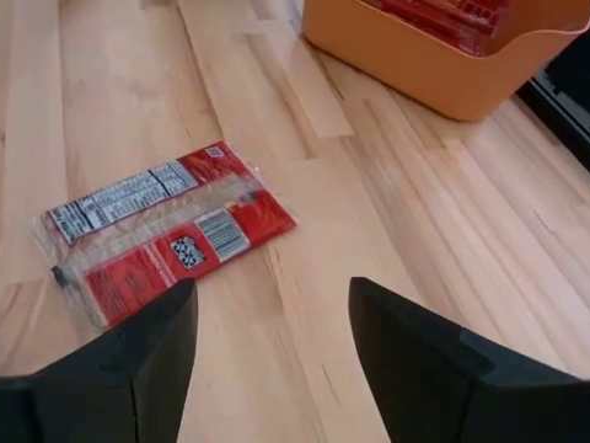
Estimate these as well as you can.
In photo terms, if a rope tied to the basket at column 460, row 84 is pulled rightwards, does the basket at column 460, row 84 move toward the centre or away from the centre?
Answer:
Away from the centre.
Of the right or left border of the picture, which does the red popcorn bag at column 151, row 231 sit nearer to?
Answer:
Left.
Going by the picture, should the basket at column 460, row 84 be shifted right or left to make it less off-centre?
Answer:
Left.
